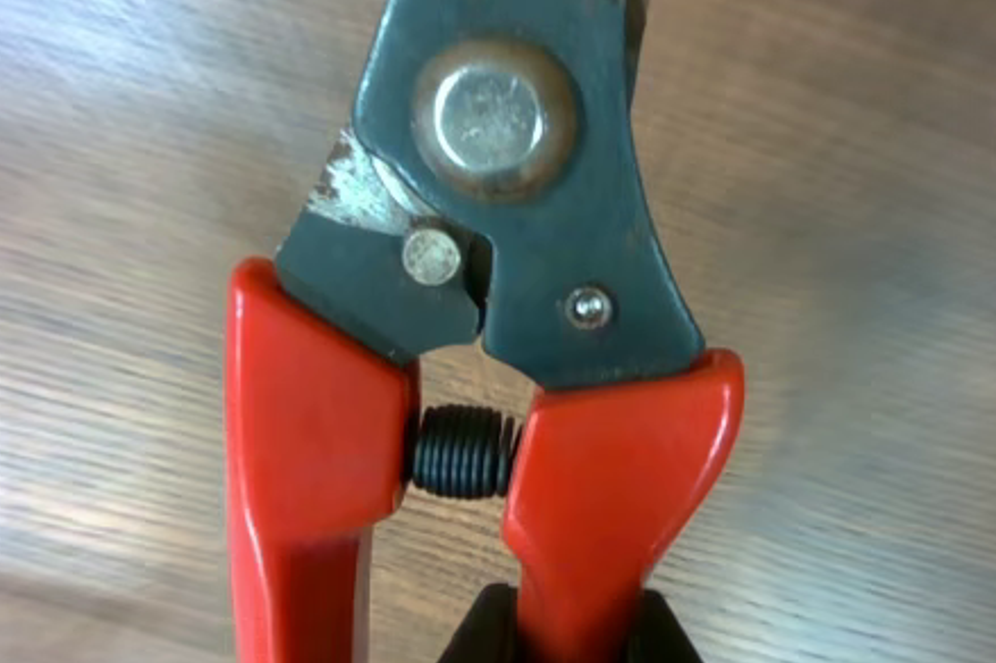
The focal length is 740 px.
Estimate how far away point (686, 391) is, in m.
0.074
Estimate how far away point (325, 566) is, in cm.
7.9
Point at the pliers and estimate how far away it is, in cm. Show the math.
Pixel: (473, 232)
Opposite edges: (228, 372), (703, 346)
Apparent size = √((703 − 228)² + (372 − 346)²) = 476 px
Actual size ≈ 4.8 cm
Depth = focal length × actual size / apparent size = 740 × 4.8 / 476 = 7.5 cm
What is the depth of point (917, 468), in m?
0.157
